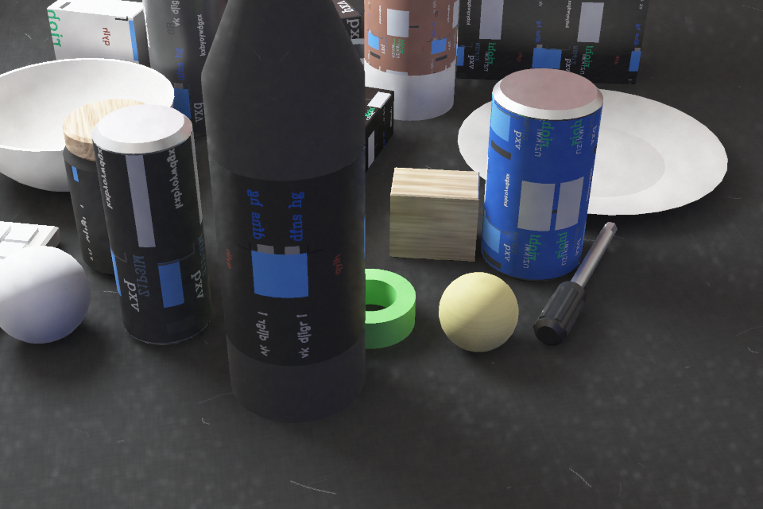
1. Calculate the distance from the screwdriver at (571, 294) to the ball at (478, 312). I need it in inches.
about 2.9 inches
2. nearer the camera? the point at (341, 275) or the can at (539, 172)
the point at (341, 275)
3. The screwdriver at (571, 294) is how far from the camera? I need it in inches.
about 24.3 inches
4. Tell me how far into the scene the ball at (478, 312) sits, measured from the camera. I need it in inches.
about 22.7 inches
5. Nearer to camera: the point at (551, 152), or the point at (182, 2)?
the point at (551, 152)
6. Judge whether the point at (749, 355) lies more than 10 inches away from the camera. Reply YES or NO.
YES
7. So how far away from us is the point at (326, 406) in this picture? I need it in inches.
about 21.8 inches
